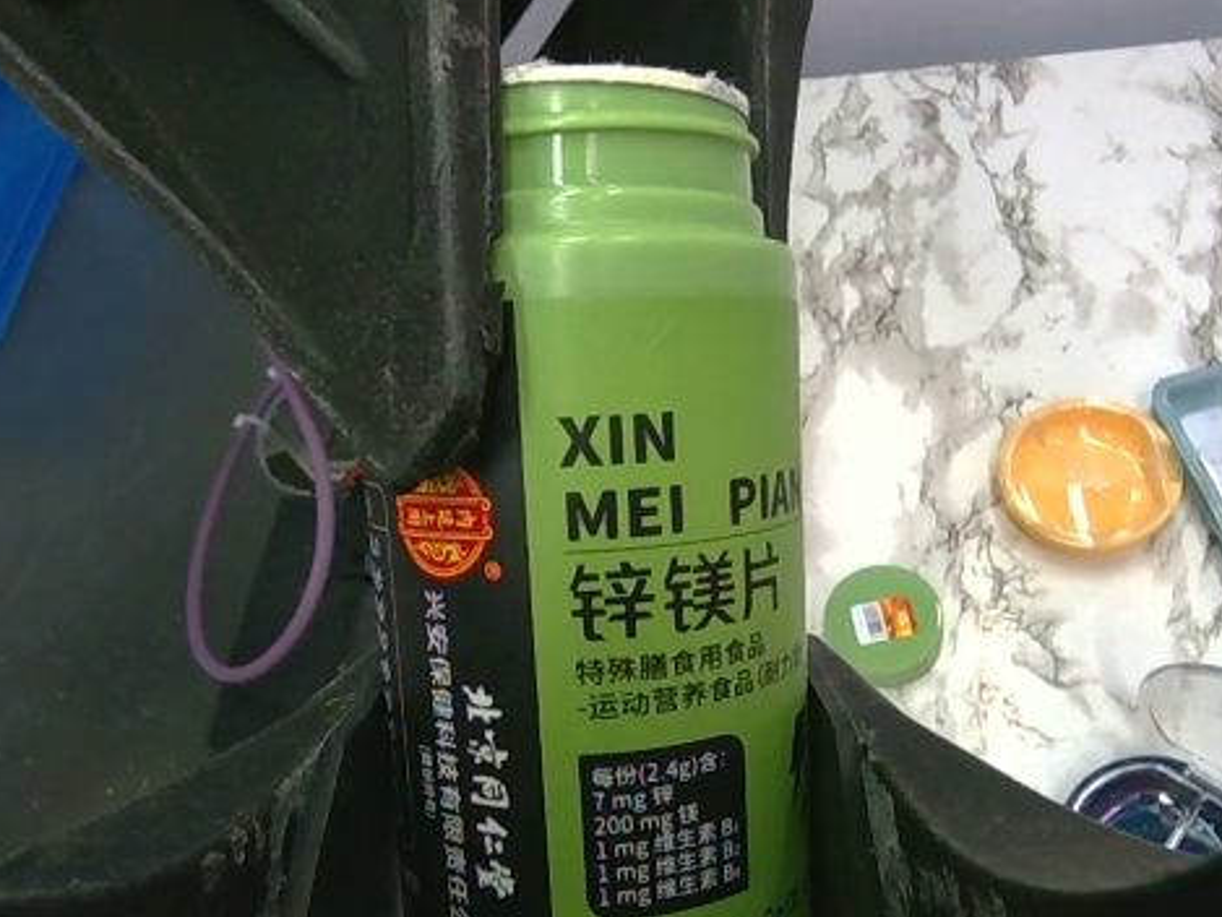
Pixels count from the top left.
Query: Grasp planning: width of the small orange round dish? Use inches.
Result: roughly 3 in
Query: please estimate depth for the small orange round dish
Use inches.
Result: roughly 18 in
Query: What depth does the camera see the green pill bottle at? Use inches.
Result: roughly 4 in
